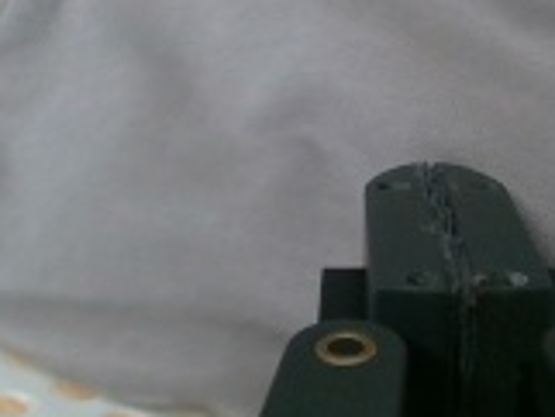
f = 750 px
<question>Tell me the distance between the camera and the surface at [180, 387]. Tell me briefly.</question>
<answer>Close to 143 millimeters.</answer>
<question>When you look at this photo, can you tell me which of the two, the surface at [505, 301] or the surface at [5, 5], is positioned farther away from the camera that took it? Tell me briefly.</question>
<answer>The surface at [5, 5], I'd say.</answer>
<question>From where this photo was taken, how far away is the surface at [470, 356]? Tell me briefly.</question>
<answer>Somewhere near 79 millimeters.</answer>
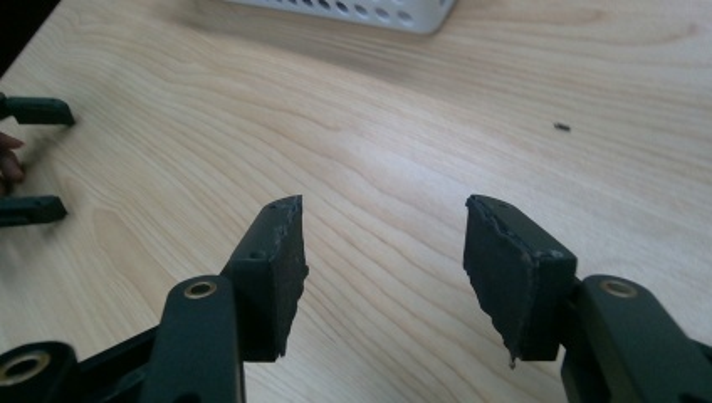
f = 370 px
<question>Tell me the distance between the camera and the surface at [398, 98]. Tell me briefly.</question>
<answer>Close to 184 millimeters.</answer>
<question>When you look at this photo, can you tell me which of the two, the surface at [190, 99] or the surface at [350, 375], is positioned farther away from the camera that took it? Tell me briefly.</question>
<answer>The surface at [190, 99], I'd say.</answer>
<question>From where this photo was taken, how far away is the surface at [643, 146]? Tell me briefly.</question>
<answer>Somewhere near 133 millimeters.</answer>
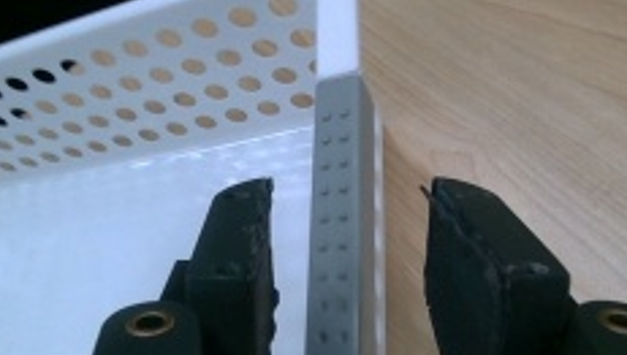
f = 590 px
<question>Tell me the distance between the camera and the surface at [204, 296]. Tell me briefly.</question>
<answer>Close to 74 millimeters.</answer>
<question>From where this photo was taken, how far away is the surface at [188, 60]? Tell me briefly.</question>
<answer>Somewhere near 208 millimeters.</answer>
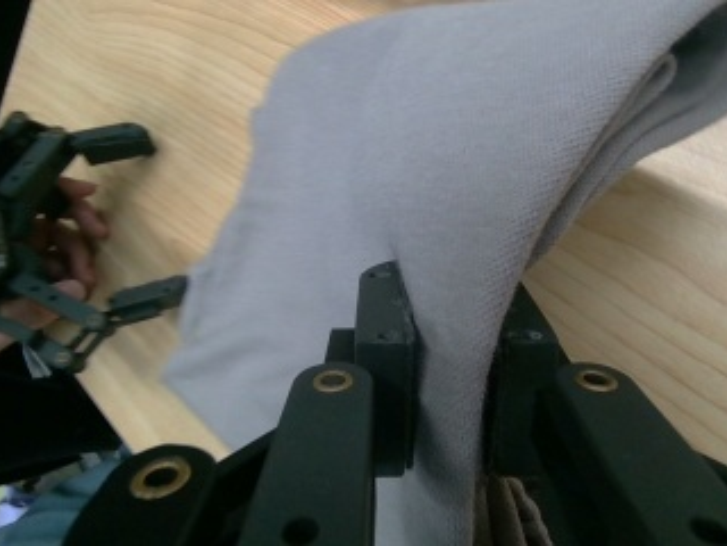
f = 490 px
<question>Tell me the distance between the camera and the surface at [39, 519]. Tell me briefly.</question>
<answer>Close to 372 millimeters.</answer>
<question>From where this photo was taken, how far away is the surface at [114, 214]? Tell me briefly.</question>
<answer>Somewhere near 331 millimeters.</answer>
